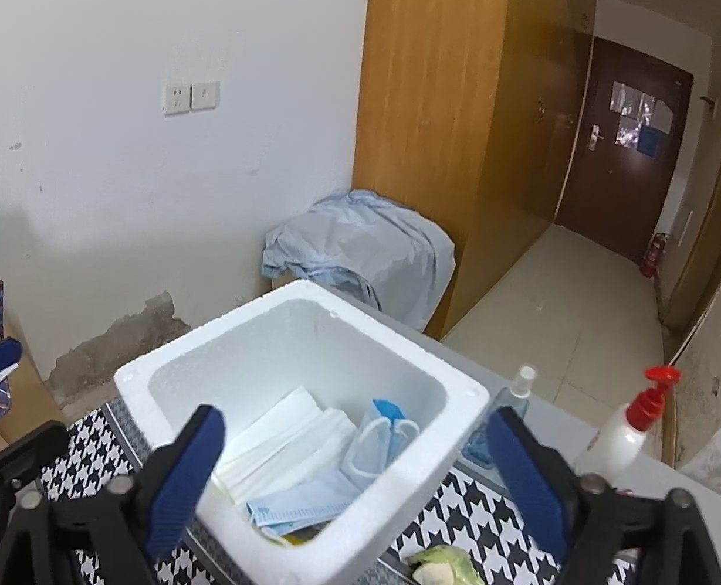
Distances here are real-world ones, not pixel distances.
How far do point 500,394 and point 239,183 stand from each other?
1.102 metres

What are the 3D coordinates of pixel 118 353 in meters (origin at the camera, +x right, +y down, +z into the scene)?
(-0.820, 0.198, 1.004)

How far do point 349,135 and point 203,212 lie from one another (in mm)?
721

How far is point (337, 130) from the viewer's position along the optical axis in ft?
4.518

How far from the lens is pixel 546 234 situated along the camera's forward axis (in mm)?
3015

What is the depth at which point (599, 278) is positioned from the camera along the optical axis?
7.909 ft

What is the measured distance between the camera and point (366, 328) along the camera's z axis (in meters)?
0.256

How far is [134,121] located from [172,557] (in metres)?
0.998

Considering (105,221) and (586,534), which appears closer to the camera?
(586,534)

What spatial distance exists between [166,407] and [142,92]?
0.941 meters

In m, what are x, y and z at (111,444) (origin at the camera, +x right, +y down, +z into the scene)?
(-0.274, 0.164, 0.299)

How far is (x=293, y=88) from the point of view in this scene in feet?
3.667

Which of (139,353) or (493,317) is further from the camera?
(493,317)

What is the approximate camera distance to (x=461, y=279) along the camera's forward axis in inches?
59.90

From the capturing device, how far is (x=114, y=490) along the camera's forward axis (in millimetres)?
60

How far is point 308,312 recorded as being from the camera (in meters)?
0.285

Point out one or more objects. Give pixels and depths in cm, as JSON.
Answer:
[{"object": "folded blue mask", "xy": [380, 439], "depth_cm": 20.8}, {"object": "houndstooth cloth", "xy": [471, 521], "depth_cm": 27.8}]
